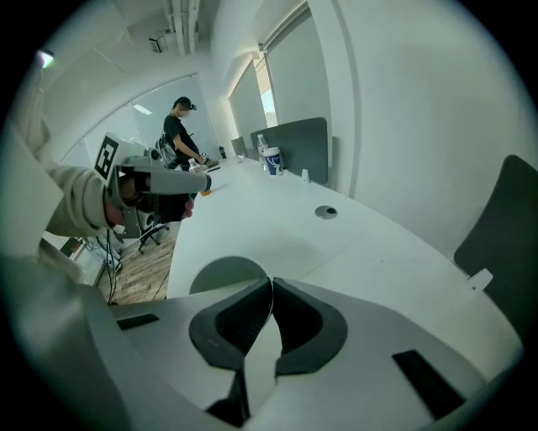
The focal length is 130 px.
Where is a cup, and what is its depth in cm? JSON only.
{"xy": [271, 155], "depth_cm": 59.6}
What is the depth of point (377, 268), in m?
0.196
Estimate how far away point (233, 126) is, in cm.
190.6
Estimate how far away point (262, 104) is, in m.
0.932
